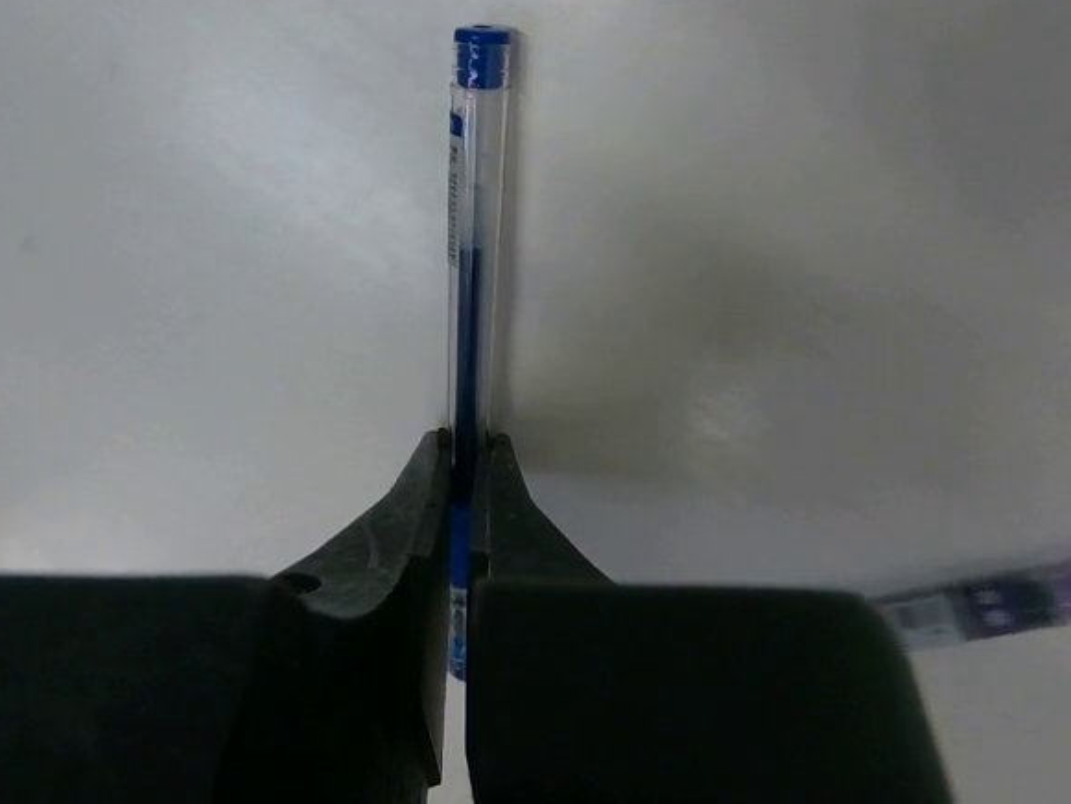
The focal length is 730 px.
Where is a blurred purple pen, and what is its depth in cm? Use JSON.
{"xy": [998, 605], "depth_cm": 13.6}
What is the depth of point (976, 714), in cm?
16.0
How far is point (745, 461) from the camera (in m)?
0.14
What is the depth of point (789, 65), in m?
0.10
